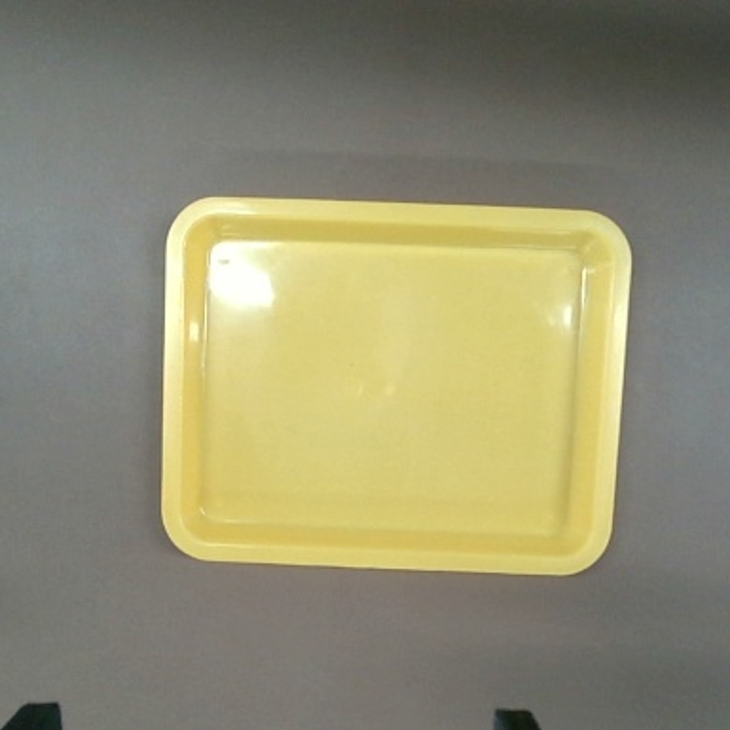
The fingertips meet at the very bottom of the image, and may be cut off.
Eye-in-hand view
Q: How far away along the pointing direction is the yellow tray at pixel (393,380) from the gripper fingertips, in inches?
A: 16
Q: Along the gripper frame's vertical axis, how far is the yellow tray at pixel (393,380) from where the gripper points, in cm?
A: up: 7
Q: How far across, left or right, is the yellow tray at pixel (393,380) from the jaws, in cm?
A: right: 6
